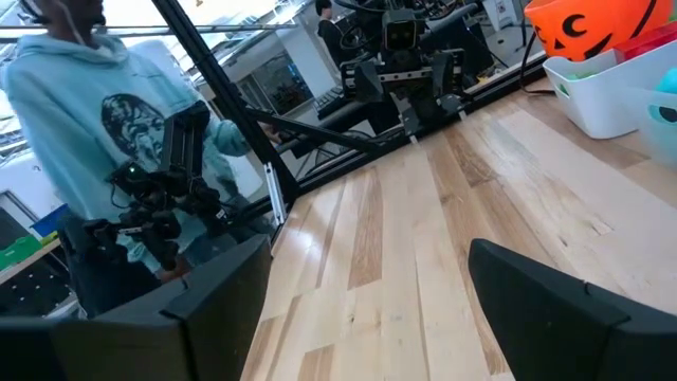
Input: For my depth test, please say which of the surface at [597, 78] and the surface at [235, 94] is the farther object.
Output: The more distant is the surface at [235, 94].
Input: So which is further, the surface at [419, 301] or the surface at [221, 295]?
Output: That would be the surface at [419, 301].
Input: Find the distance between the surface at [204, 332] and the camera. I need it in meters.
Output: About 0.065 metres.
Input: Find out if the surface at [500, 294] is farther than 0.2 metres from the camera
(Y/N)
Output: N.
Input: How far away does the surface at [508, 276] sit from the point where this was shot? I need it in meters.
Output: Approximately 0.085 metres.
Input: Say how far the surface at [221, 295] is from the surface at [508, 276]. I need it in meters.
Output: Close to 0.068 metres.
